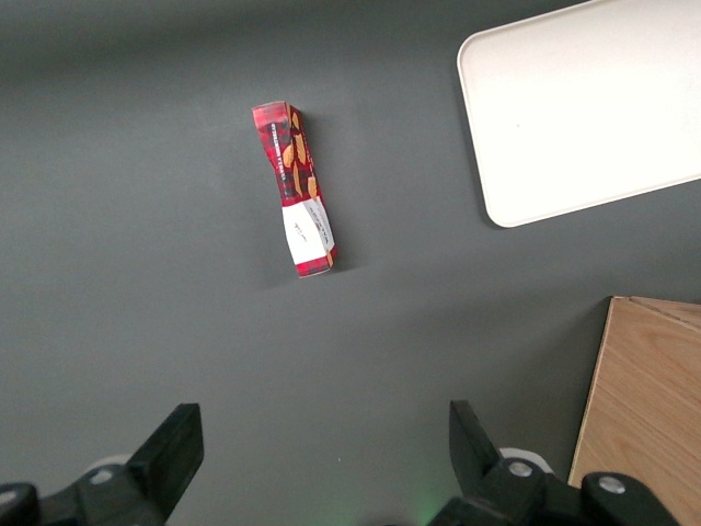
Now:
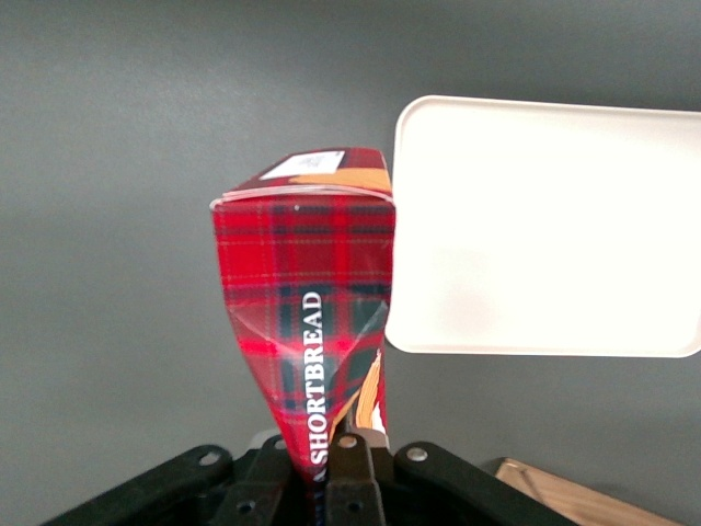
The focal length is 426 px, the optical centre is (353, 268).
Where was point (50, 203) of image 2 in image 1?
[238, 192]
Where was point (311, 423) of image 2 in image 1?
moved
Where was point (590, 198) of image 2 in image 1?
[618, 68]
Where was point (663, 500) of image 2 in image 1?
out of view
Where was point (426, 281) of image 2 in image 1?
[509, 169]
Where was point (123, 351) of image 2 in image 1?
[307, 285]
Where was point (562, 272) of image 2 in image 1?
[613, 131]
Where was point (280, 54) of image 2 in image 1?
[364, 41]
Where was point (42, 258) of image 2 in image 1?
[240, 232]
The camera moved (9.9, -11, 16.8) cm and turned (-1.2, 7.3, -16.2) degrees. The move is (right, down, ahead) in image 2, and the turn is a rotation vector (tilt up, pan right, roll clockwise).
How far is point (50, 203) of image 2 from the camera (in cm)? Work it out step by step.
In image 1: (238, 192)
Lens distortion: small
With the camera's turn undone = (238, 192) rotated by (1.2, -7.3, 16.2) degrees = (206, 141)
Shift in x = 206 − 50 = 156 px
Pixels from centre = 206 − 353 = -147 px
Depth = (focal length × move right − pixels from centre × move ahead) ÷ shift = (426 × 9.9 − (-147) × 16.8) ÷ 156 = (4217.4 − (-2469.6)) ÷ 156 = 6687 ÷ 156 = 42.9 cm
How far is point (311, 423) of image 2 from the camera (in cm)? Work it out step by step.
In image 1: it moved, so can't triangulate
Depth ≈ 10.8 cm
